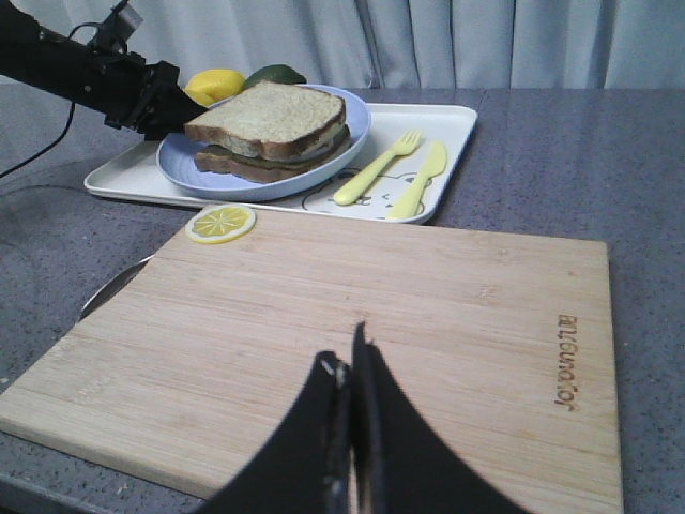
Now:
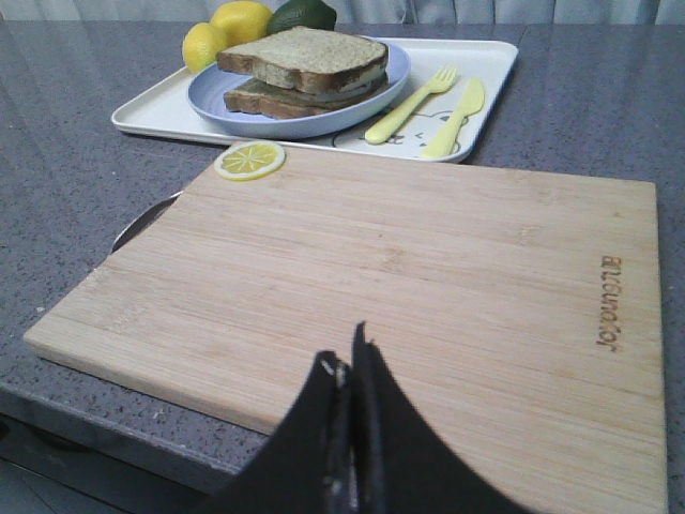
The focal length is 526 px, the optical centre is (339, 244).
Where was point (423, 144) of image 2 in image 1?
[389, 205]
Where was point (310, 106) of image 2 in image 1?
[276, 168]
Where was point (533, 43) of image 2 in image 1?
[492, 107]
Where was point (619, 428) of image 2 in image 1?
[577, 490]
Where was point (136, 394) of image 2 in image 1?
[100, 468]
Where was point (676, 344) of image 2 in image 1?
[632, 401]
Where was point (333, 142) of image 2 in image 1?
[303, 203]
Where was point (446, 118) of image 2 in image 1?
[411, 179]
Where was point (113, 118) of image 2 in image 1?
[86, 182]
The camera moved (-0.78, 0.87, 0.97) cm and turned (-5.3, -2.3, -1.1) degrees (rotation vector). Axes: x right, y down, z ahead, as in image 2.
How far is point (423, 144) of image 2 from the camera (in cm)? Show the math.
In image 1: (389, 205)
Lens distortion: small
With the camera's turn undone = (389, 205) rotated by (5.3, 2.3, 1.1) degrees = (412, 156)
Disparity in y = 156 - 144 = 12 px
Pixels from centre = 156 - 244 = -88 px
Depth = (focal length × move down - pixels from centre × move ahead) / disparity = (526 × 0.87 - (-88) × 0.97) / 12 = (457.62 - (-85.36)) / 12 = 542.98 / 12 = 45.2 cm
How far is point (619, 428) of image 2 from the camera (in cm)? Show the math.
In image 1: (577, 490)
Lens distortion: small
With the camera's turn undone = (577, 490) rotated by (5.3, 2.3, 1.1) degrees = (589, 441)
Disparity in x = 589 - 619 = -30 px
Pixels from centre = 589 - 339 = 250 px
Depth = (focal length × move right - pixels from centre × move ahead) / disparity = (526 × (-0.78) - 250 × 0.97) / (-30) = (-410.28 - 242.5) / (-30) = -652.78 / (-30) = 21.8 cm
